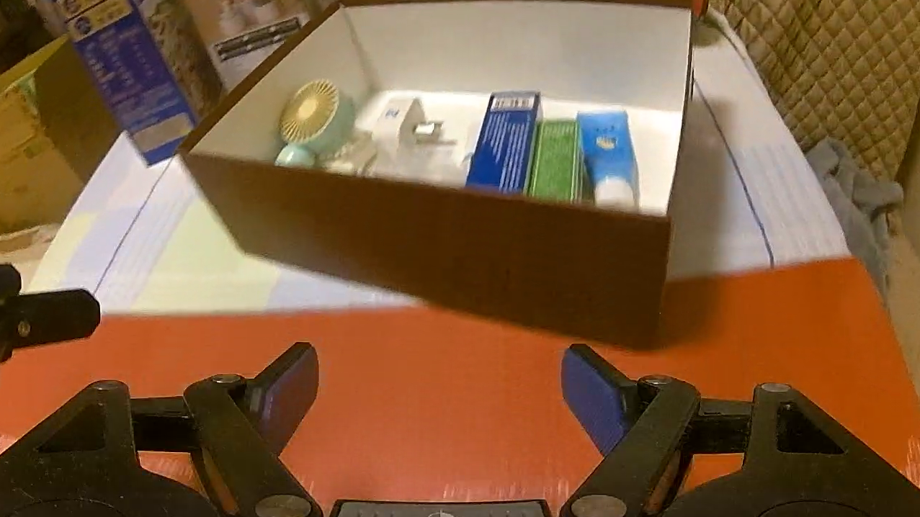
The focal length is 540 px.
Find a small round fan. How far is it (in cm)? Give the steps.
Pixel: (315, 121)
Edge pixels: (296, 144), (341, 94)
Apparent size = √((341 − 296)² + (144 − 94)²) = 67 px
Physical size ≈ 5.8 cm
Depth = focal length × physical size / apparent size = 540 × 5.8 / 67 = 46.7 cm
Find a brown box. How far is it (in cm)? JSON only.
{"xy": [31, 147], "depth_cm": 99.1}
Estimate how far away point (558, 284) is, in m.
0.287
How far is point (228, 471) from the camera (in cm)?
6.4
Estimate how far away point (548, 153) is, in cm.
36.0
